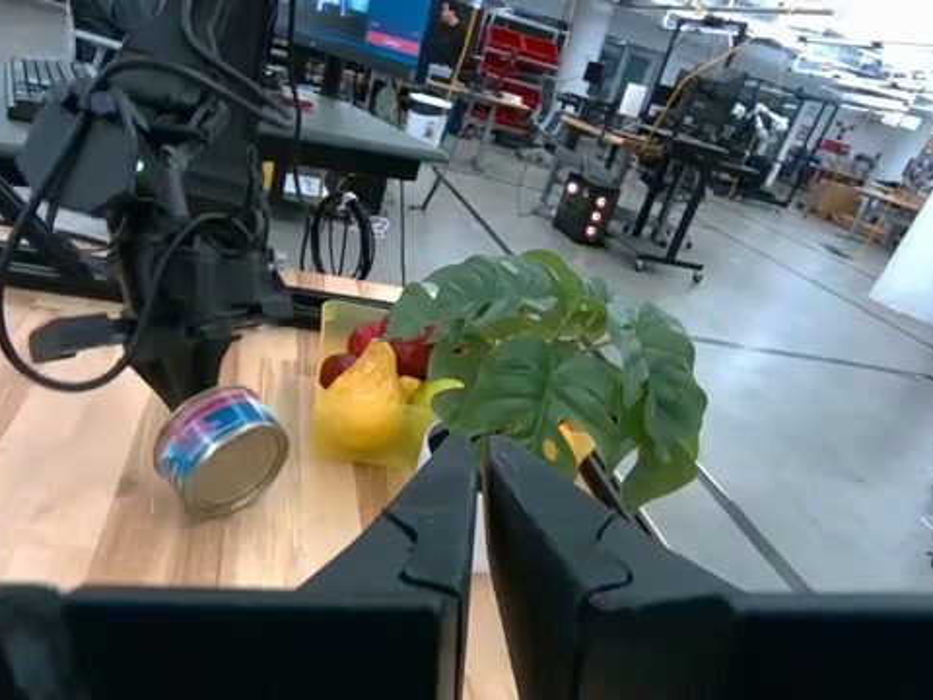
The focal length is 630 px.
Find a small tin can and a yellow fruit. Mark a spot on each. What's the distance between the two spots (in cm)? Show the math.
Small tin can: pixel (220, 446), depth ≈ 40.7 cm
Yellow fruit: pixel (360, 409), depth ≈ 52.1 cm
Gap across the image ≈ 8.1 cm
Depth gap = 52.1 - 40.7 = 11.4 cm
Distance = √(gap across the image² + depth gap²) = √(8.1² + 11.4²) = 14.0 cm
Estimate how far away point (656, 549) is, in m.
0.066
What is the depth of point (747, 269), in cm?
543.3
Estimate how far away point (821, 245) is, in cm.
628.8
